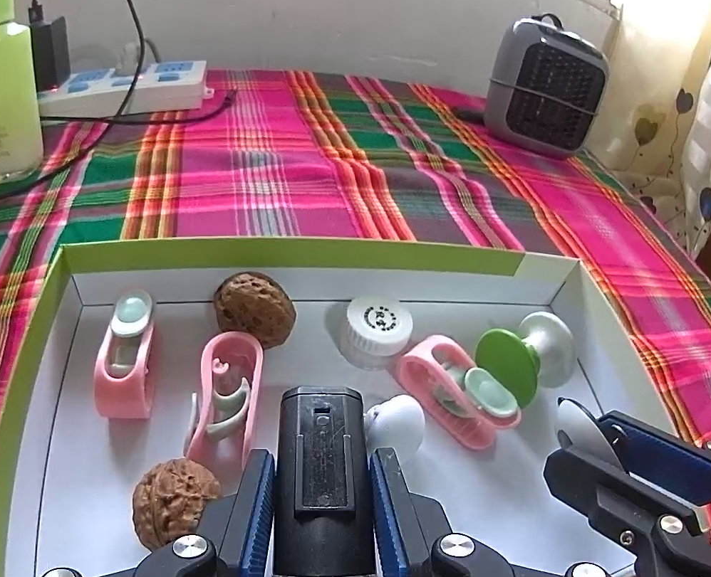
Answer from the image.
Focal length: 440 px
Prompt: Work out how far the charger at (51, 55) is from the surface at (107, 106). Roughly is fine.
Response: 3 inches.

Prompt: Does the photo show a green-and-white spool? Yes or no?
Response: Yes.

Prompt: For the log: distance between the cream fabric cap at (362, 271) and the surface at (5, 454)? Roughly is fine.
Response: This photo doesn't show any cream fabric cap.

